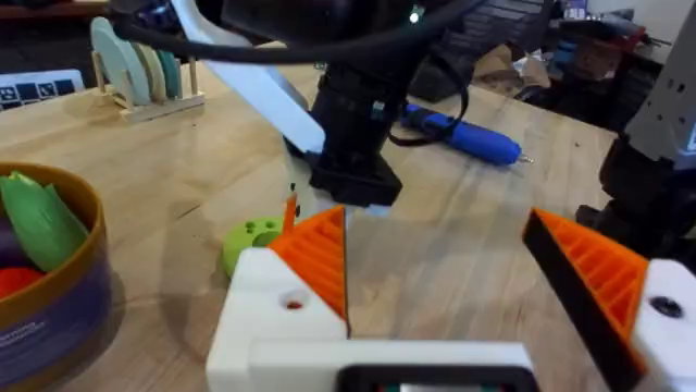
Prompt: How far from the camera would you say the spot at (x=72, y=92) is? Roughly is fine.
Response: 1326mm

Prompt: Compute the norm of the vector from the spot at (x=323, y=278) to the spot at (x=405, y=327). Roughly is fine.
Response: 245mm

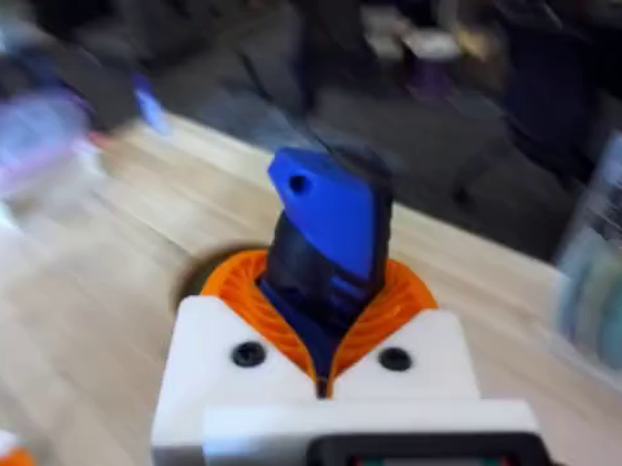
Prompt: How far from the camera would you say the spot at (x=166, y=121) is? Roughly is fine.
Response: 1008mm

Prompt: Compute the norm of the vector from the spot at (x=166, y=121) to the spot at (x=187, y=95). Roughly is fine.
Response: 2338mm

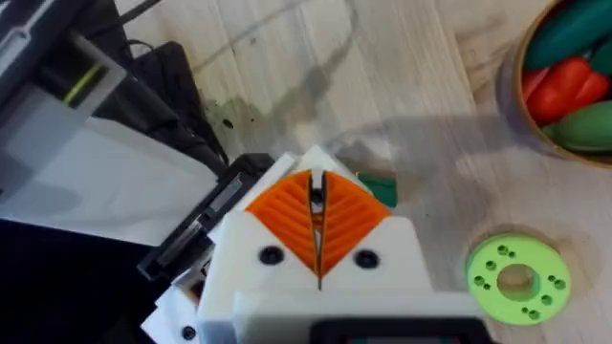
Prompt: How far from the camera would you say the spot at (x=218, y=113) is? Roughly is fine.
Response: 416mm

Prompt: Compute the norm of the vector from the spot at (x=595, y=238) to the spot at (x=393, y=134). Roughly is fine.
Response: 213mm

